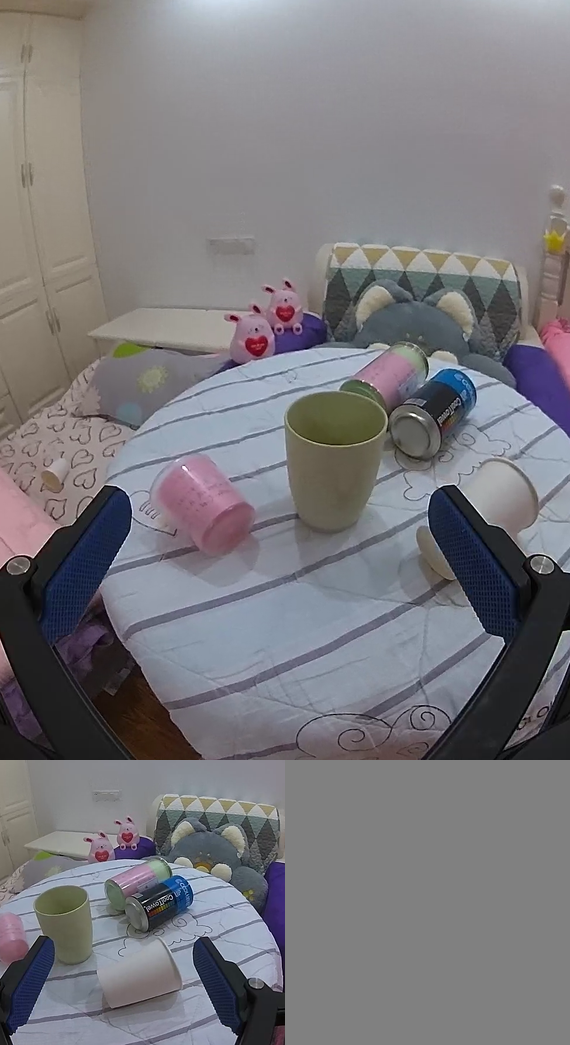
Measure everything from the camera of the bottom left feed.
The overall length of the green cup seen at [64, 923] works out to 120 mm.
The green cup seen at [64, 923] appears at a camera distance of 269 mm.
